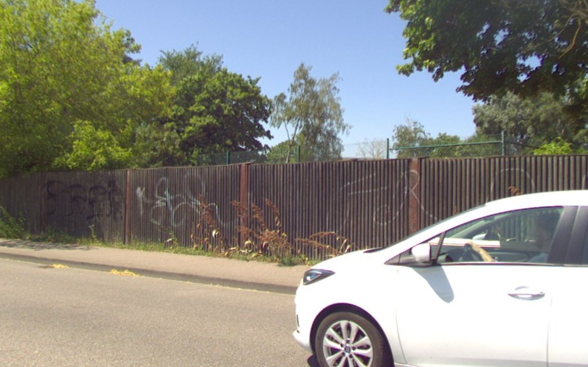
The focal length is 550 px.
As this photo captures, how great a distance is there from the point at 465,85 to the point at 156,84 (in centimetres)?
1060

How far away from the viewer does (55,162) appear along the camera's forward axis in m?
16.4

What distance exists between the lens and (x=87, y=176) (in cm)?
1554

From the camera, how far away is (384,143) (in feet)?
51.5

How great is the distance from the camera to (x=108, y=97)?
16.1 metres

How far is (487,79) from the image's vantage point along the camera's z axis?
54.9 ft

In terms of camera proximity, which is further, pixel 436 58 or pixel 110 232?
pixel 436 58

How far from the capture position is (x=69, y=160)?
15822 millimetres

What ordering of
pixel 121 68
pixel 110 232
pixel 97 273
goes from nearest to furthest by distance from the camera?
pixel 97 273
pixel 110 232
pixel 121 68

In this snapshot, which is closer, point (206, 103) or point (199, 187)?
point (199, 187)

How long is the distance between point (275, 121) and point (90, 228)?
6524 cm

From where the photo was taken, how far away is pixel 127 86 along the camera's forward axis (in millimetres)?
16607

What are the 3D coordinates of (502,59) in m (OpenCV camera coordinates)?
(6.27, -3.64, 16.90)

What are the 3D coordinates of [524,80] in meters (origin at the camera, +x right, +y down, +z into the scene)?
(7.00, -3.06, 17.18)

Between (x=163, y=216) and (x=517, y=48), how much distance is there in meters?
10.9

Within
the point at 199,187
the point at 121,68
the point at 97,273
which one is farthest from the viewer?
the point at 121,68

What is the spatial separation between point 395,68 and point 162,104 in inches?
311

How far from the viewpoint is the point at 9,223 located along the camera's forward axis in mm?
16635

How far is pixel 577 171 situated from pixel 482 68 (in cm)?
889

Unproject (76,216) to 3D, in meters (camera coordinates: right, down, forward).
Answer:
(-6.35, 0.94, 15.74)

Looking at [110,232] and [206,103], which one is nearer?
[110,232]

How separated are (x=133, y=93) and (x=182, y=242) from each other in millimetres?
5427

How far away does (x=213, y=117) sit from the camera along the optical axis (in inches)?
2533
